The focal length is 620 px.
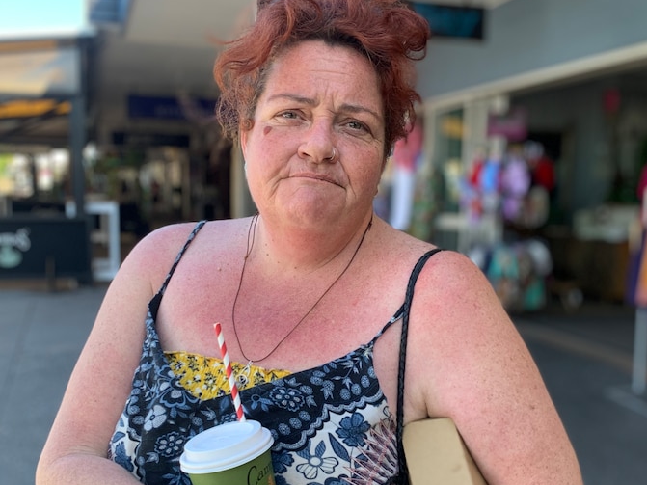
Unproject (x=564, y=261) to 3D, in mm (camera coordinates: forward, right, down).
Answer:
(8816, 3443, 276)

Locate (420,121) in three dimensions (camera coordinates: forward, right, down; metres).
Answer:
(8.02, 1.26, -1.55)

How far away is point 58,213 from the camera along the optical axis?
9739 millimetres

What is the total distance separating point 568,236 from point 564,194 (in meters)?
1.19

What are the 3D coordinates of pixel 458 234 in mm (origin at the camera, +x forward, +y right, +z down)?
(7515, 1637, -93)

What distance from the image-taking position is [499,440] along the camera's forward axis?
1.02m

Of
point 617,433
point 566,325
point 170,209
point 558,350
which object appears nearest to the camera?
point 617,433

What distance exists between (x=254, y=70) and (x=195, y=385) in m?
0.62

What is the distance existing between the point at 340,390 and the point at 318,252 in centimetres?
28

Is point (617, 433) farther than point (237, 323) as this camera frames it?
Yes

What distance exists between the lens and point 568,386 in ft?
16.0

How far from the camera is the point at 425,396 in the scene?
1.10 meters

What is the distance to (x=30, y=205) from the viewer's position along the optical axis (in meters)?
10.1

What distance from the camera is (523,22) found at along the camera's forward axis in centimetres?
585

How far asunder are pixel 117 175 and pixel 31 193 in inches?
93.2

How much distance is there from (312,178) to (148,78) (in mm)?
11751

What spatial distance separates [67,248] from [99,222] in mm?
3151

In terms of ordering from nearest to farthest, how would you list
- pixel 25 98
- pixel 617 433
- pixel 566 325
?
pixel 617 433
pixel 566 325
pixel 25 98

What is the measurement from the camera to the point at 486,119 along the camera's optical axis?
693 centimetres

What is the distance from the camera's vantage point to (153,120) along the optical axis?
513 inches

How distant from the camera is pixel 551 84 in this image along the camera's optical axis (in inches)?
239

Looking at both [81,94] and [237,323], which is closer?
[237,323]

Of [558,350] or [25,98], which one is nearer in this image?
[558,350]
